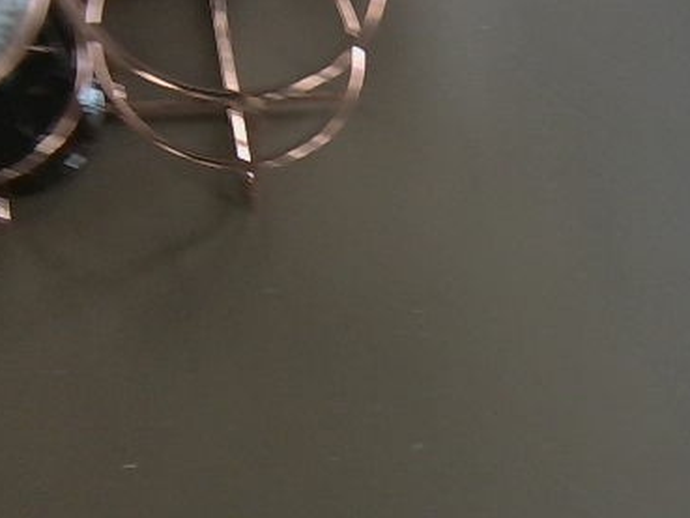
Of the two, the surface at [260, 419] and the surface at [661, 115], which is closest to the camera? -> the surface at [260, 419]
How far away from the viewer does the surface at [176, 197] sit? -> 32.6 centimeters
Compute the norm of the vector from the surface at [374, 481] to the surface at [197, 158]. -> 13.5 centimeters
Find the distance between the surface at [197, 158] and the camera. -> 32.6 centimeters
